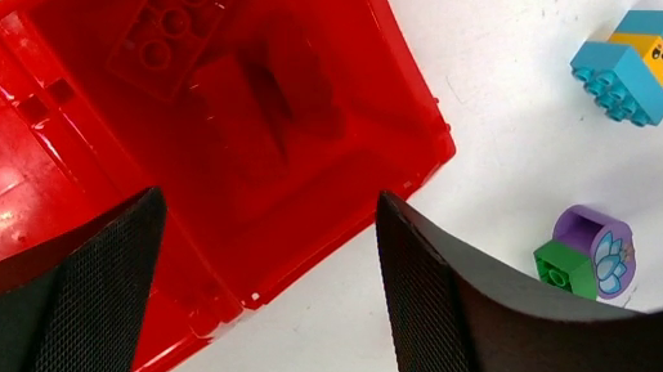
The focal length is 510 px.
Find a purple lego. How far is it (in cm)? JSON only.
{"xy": [596, 236], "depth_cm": 33.4}
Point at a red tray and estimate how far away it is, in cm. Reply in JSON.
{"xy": [125, 8], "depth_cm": 21.1}
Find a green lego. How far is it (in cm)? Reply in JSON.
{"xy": [565, 268], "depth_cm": 33.8}
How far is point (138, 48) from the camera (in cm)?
21.8
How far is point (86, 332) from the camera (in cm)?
9.5
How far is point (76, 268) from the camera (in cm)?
9.0
